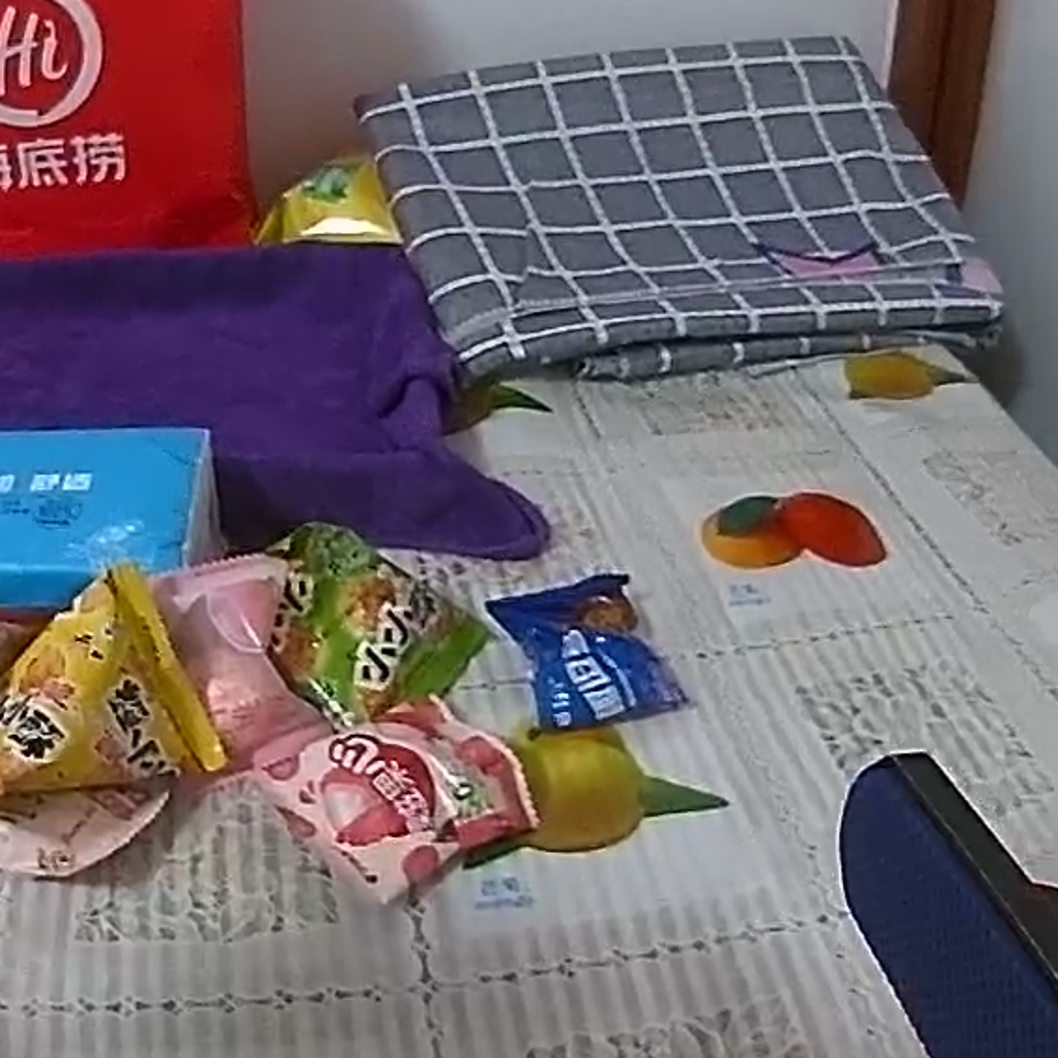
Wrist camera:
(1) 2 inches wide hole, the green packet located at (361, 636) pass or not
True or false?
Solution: False
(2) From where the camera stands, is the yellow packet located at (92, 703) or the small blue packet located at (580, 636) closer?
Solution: The yellow packet
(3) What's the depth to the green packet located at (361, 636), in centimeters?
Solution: 38.0 centimeters
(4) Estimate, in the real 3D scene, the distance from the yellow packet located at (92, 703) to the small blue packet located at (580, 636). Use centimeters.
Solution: 16.4 centimeters
